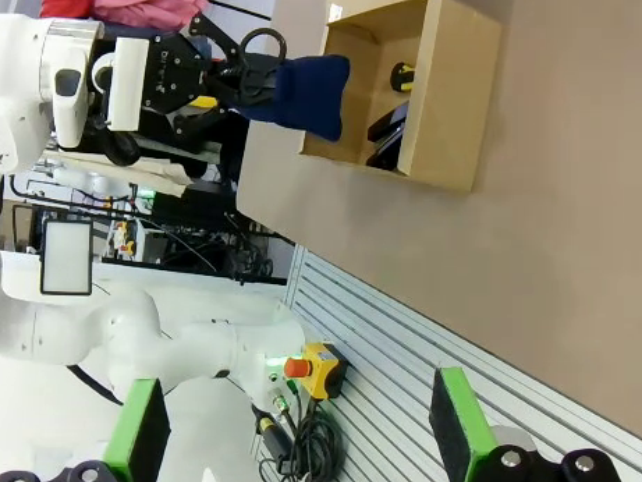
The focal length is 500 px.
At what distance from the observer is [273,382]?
0.96m

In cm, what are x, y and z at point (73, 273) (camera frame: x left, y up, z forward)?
(57.6, -7.7, 107.7)

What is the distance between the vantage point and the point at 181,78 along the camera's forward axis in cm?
43.9

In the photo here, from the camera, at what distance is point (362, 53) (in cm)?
65.5

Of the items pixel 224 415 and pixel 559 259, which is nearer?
pixel 559 259

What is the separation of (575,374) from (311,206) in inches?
20.22

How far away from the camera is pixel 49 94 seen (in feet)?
1.38

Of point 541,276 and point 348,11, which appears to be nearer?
point 541,276

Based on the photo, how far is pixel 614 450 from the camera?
1.411 ft

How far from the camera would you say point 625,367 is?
1.063ft

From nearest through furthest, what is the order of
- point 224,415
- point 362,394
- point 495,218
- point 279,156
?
1. point 495,218
2. point 362,394
3. point 279,156
4. point 224,415

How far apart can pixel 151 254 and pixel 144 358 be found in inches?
100.35

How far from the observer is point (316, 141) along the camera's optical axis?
2.142ft

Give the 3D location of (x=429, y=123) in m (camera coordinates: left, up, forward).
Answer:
(-0.101, 0.108, 0.452)

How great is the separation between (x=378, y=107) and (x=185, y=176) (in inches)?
60.04

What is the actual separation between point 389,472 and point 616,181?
0.58 metres

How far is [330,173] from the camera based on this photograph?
29.80 inches

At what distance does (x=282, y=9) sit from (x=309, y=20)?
171 millimetres

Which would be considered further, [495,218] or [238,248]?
[238,248]

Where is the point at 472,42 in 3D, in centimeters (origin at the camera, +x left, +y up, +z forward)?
(-15.1, 19.3, 45.4)

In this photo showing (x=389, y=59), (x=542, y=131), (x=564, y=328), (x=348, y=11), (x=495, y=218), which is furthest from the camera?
(x=389, y=59)

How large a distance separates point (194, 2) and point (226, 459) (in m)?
1.77

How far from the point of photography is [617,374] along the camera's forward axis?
329 millimetres
